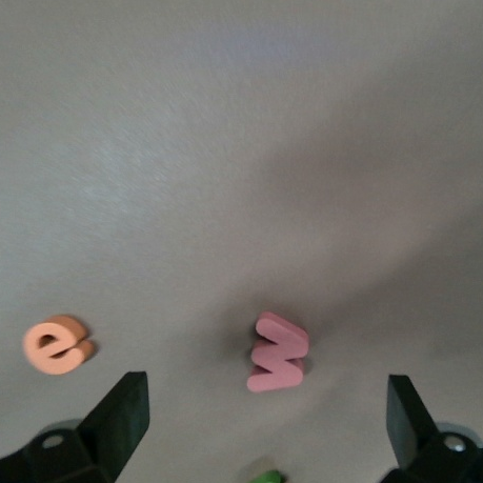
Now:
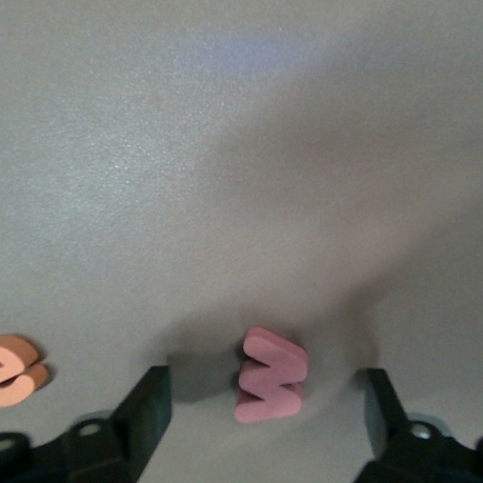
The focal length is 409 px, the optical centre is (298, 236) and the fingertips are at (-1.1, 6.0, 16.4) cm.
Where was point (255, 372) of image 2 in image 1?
[265, 349]
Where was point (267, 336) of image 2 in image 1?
[276, 319]
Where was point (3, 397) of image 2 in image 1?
[57, 366]
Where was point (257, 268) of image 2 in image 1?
[268, 263]
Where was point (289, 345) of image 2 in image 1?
[294, 327]
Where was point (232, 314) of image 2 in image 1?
[246, 300]
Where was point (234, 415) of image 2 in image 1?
[246, 385]
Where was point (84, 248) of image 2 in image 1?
[128, 245]
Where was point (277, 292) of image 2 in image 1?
[284, 282]
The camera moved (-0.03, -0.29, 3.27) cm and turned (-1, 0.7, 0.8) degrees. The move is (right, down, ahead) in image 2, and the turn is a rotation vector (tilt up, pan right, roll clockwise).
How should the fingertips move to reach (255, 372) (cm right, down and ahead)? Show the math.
Same point in image 1: (265, 349)
Lens distortion: small
With the camera's turn undone = (265, 349) rotated by (1, -0.7, -0.8) degrees = (262, 342)
Disparity in y = 342 − 372 = -30 px
Pixels from centre = 342 − 236 = 106 px
Depth = (focal length × move down − pixels from centre × move ahead) ÷ disparity = (409 × (-0.29) − 106 × 3.27) ÷ (-30) = (-118.61 − 346.62) ÷ (-30) = -465.23 ÷ (-30) = 15.5 cm
Right of the camera = (x − centre x) × depth ÷ focal length = (255 − 298) × 15.5 ÷ 409 = -1.6 cm
Down from the camera = (y − centre y) × depth ÷ focal length = (372 − 236) × 15.5 ÷ 409 = 5.2 cm
From the fingertips = (right, down, depth) − fingertips = (-1.6, 5.2, 15.5) − (-1.1, 6.0, 16.4) = (-0.5, -0.8, -0.9) cm
Between the fingers? yes
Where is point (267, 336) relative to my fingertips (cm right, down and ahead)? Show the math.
Same point in image 1: (276, 319)
Lens distortion: small
With the camera's turn undone = (276, 319) rotated by (1, -0.7, -0.8) degrees = (272, 312)
Disparity in y = 312 − 336 = -24 px
Pixels from centre = 312 − 236 = 76 px
Depth = (focal length × move down − pixels from centre × move ahead) ÷ disparity = (409 × (-0.29) − 76 × 3.27) ÷ (-24) = (-118.61 − 248.52) ÷ (-24) = -367.13 ÷ (-24) = 15.3 cm
Right of the camera = (x − centre x) × depth ÷ focal length = (267 − 298) × 15.3 ÷ 409 = -1.2 cm
Down from the camera = (y − centre y) × depth ÷ focal length = (336 − 236) × 15.3 ÷ 409 = 3.7 cm
From the fingertips = (right, down, depth) − fingertips = (-1.2, 3.7, 15.3) − (-1.1, 6.0, 16.4) = (-0.1, -2.3, -1.1) cm
Between the fingers? no
